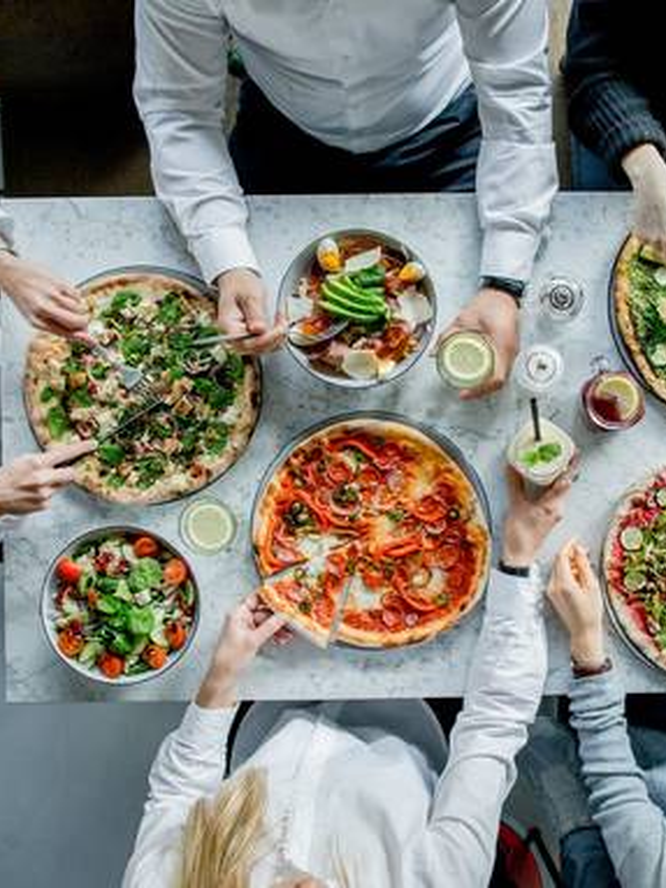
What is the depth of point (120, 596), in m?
1.682
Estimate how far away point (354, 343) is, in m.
1.702
